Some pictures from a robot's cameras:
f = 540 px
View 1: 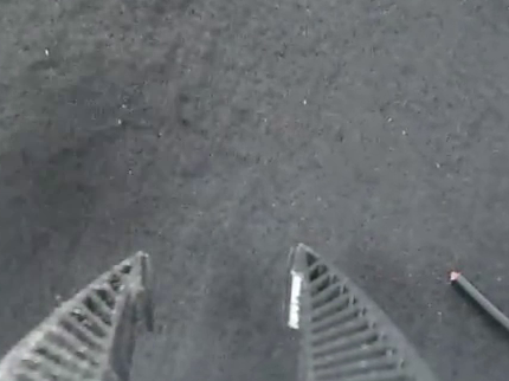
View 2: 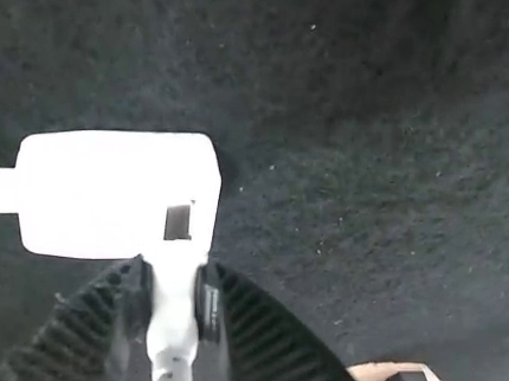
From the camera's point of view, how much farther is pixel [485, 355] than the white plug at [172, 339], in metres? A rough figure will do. 0.12
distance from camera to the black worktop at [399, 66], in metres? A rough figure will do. 0.13
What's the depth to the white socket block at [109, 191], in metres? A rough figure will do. 0.13
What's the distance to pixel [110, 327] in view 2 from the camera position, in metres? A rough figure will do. 0.10
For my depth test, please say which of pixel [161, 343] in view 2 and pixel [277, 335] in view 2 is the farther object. pixel [161, 343] in view 2
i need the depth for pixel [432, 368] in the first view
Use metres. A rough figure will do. 0.16
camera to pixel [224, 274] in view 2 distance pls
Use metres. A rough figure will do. 0.13
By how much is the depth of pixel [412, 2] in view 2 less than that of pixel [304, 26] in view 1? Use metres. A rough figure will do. 0.06
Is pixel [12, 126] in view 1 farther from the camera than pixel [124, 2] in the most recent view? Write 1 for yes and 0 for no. 1
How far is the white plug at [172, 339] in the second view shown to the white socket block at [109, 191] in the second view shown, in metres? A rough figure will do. 0.04
